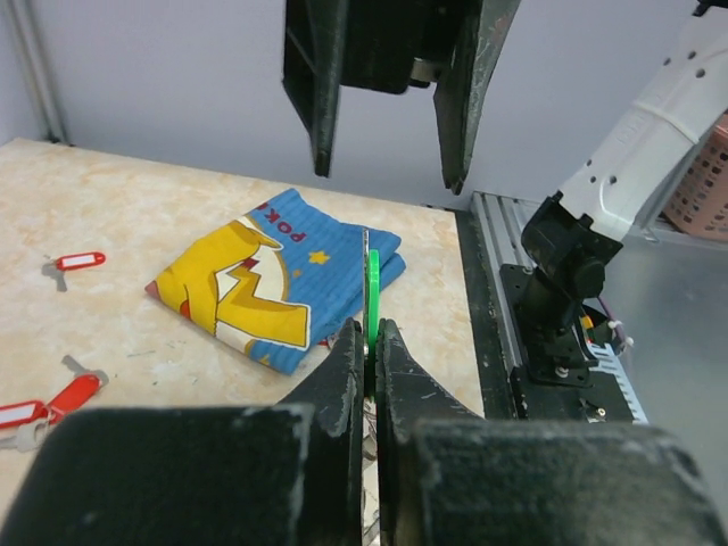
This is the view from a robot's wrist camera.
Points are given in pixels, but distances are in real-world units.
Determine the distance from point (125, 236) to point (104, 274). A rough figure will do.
That's roughly 3 in.
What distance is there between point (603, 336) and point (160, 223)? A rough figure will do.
Roughly 23 in in a straight line.
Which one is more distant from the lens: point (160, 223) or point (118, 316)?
Point (160, 223), it's more distant.
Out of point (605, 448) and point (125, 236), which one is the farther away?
Point (125, 236), it's more distant.
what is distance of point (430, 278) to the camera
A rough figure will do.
23 in from the camera.
